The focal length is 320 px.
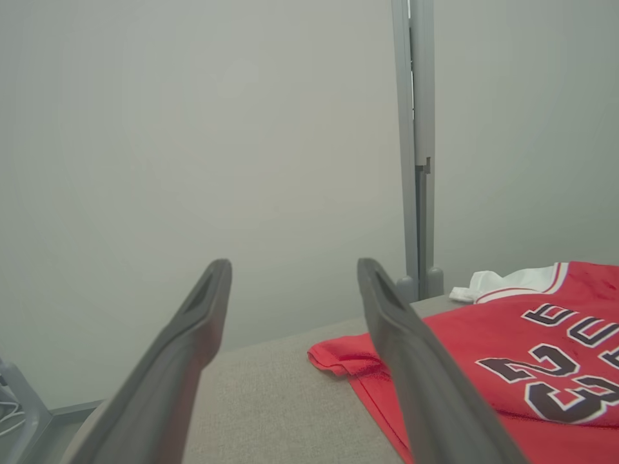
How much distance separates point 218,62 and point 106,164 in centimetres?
27.3

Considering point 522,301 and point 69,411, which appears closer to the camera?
point 522,301

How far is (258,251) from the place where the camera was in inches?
26.37

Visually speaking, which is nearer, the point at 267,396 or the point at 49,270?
the point at 267,396

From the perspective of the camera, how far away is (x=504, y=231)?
75.0 centimetres

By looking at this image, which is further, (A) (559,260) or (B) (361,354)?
(A) (559,260)

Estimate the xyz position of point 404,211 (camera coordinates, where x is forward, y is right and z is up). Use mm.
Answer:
(691, 204, 43)

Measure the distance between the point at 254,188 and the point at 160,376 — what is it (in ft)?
1.899

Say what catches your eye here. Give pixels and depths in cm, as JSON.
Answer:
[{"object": "garment", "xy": [467, 334], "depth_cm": 33.3}]

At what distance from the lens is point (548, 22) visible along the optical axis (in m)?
0.601

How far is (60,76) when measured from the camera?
1.678 ft

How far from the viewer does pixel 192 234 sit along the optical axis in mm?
637

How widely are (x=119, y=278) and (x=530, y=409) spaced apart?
2.297 feet

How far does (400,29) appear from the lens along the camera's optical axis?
573 mm

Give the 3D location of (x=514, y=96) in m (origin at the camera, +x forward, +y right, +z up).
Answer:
(0.642, 0.407, 0.270)

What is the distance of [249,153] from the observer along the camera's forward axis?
60.1 cm

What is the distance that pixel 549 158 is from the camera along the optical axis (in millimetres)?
699

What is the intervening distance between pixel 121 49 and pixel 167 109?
113mm
